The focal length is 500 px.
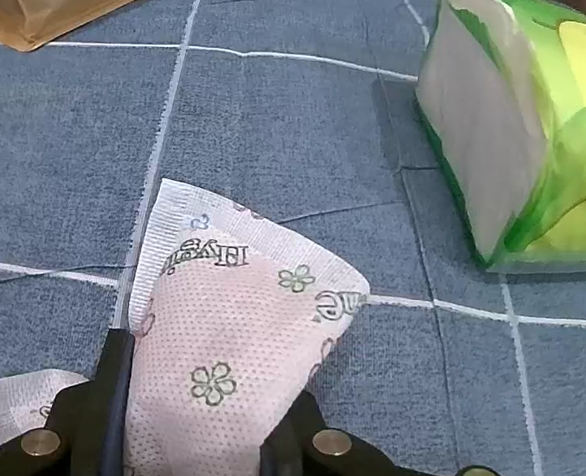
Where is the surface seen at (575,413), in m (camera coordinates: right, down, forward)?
(0.093, 0.055, 0.135)

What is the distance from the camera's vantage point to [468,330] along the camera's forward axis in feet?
0.479

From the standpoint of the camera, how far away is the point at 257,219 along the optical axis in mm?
115

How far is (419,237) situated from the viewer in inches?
6.51

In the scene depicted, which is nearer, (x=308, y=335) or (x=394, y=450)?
(x=308, y=335)

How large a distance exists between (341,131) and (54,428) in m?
0.150

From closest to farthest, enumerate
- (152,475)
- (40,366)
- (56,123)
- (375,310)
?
1. (152,475)
2. (40,366)
3. (375,310)
4. (56,123)

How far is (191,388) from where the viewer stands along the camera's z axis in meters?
0.086

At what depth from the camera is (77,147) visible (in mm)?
164

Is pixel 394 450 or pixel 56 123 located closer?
pixel 394 450

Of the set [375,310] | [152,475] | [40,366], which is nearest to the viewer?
[152,475]

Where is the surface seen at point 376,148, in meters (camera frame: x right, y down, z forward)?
(0.033, -0.034, 0.189)

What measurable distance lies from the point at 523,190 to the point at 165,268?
0.330 feet

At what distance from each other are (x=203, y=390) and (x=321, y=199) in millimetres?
94

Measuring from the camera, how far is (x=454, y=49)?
0.167 meters

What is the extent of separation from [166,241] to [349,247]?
6.4 centimetres

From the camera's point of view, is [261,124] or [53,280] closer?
[53,280]

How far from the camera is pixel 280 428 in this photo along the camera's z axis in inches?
3.29

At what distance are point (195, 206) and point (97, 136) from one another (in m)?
0.075

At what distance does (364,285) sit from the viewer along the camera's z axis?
107 mm

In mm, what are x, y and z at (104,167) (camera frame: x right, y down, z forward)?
(-64, -24, 160)

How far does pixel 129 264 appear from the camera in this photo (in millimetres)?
139
